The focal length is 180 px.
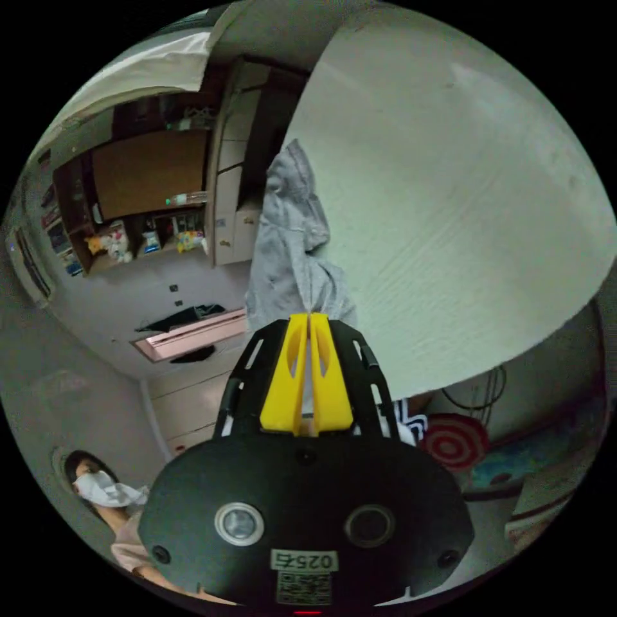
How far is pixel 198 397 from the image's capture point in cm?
262.0

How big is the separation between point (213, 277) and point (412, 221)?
1904 millimetres

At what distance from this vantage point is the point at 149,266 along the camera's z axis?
1153 millimetres

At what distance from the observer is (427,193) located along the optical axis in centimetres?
12.2

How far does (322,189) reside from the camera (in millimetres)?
215

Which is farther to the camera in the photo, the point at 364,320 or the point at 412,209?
the point at 364,320

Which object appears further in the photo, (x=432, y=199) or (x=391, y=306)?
(x=391, y=306)

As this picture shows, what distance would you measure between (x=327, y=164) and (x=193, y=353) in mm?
3155

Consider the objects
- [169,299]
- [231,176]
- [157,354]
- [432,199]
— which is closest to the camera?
[432,199]

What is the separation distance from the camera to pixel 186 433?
89.10 inches

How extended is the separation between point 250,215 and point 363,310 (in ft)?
3.084

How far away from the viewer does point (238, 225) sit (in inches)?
35.49

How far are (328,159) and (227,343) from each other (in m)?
3.203

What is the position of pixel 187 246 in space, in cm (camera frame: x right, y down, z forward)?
(-81.4, -47.0, 101.3)

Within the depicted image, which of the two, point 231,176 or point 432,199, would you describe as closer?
point 432,199

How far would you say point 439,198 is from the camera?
0.377ft

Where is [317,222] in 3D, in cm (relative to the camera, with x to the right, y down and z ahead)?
(1.2, -13.0, 23.1)

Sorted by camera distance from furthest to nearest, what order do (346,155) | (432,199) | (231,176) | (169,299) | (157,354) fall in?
(157,354) → (169,299) → (231,176) → (346,155) → (432,199)

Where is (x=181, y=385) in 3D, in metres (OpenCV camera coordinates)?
(-2.215, 1.187, 2.598)

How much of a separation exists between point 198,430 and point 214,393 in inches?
28.12

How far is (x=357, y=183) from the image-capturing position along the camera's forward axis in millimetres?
173

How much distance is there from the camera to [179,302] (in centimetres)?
167.0

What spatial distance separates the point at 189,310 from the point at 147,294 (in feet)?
1.779
